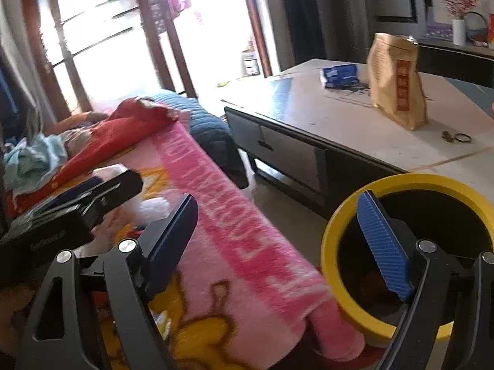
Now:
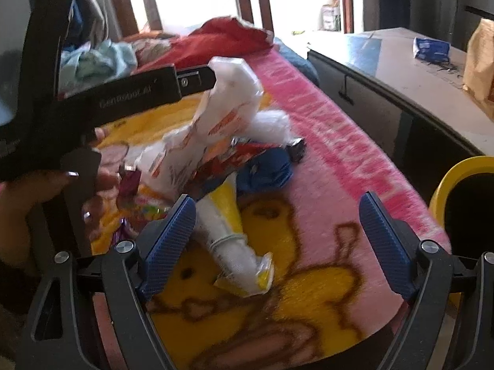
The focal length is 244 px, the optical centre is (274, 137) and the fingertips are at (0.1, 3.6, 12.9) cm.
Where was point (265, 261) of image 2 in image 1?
[161, 317]
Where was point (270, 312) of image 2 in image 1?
[171, 353]
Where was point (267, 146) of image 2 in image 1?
[143, 231]
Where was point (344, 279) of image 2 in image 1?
[219, 326]
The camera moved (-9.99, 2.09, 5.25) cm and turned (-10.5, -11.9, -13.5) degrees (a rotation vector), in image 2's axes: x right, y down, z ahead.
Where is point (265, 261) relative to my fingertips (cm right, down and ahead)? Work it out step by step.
Match in image 1: (161, 317)
Lens distortion: too large to triangulate
Depth by eye: about 17.0 cm
Right of the camera: about -0.7 cm
Down from the camera: about 9.6 cm
Offset = (right, down, depth) - fingertips = (-0.7, 9.6, 17.0) - (0.1, 3.6, 12.9) = (-0.8, 6.0, 4.1) cm
If I closed now, would that point be between the fingertips? no
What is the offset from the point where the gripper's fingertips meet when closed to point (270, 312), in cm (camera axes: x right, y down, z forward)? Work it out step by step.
Match in image 1: (171, 353)
Lens distortion: too large to triangulate
Depth by eye: about 14.2 cm
Right of the camera: about -0.3 cm
Down from the camera: about 12.7 cm
Offset = (right, down, depth) - fingertips = (-0.3, 12.7, 14.2) - (0.1, 3.6, 12.9) = (-0.4, 9.1, 1.3) cm
If I closed now, would that point be between the fingertips? no
